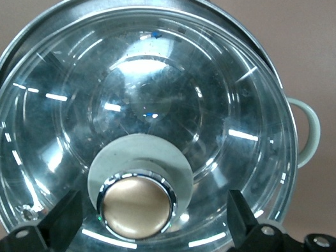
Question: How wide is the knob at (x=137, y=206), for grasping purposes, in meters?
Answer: About 0.061m across.

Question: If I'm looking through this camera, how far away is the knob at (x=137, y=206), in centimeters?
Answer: Close to 13.4cm.

